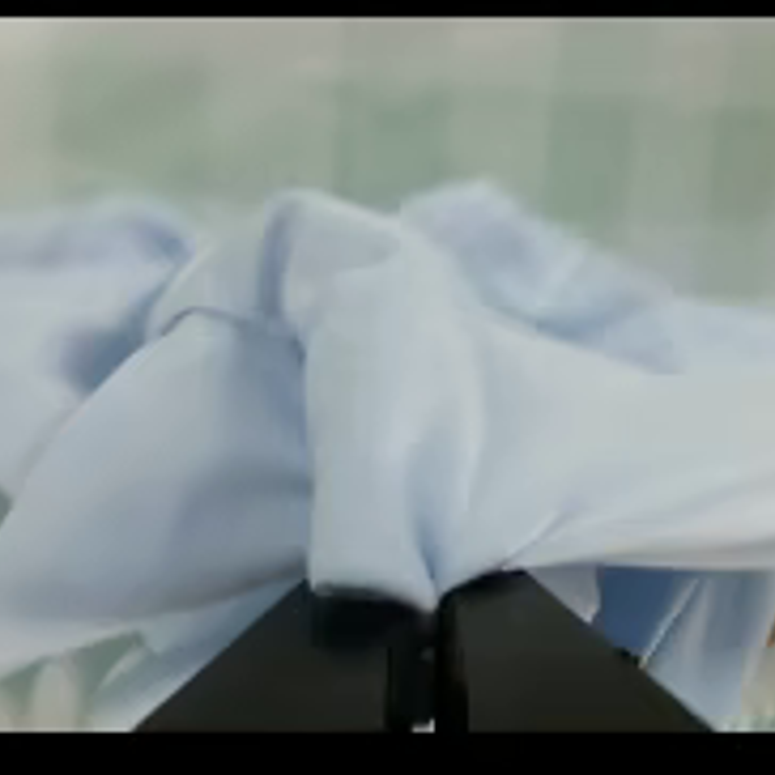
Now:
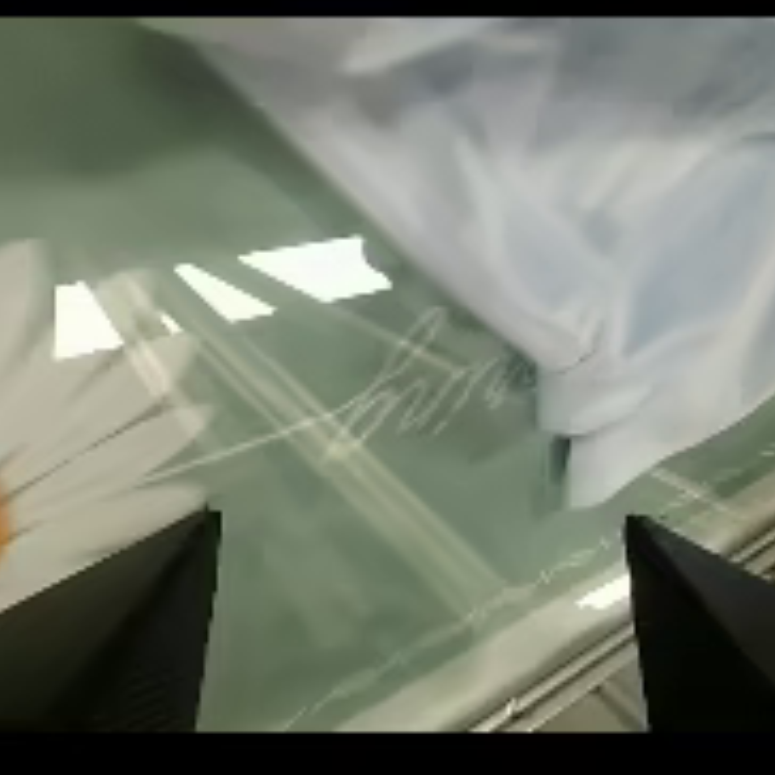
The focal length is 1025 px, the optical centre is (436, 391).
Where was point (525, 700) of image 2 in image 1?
out of view
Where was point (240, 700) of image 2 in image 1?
out of view
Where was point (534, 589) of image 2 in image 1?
out of view
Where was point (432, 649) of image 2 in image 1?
out of view
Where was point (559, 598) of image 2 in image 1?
out of view
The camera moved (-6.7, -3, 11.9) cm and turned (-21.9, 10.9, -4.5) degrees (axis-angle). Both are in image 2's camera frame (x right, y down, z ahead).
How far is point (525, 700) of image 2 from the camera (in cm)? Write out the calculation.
Same point in image 1: out of view, so can't triangulate
Depth ≈ 42.9 cm
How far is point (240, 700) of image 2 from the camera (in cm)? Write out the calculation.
Same point in image 1: out of view, so can't triangulate
Depth ≈ 28.0 cm
